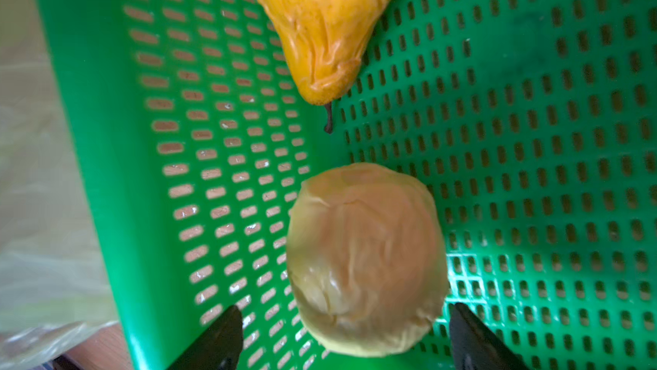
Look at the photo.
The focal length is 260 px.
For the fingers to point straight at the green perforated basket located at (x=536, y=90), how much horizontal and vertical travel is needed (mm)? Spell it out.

right seventy-nine millimetres; up sixty-eight millimetres

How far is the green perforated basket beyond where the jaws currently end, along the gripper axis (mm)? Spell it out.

forty-nine millimetres

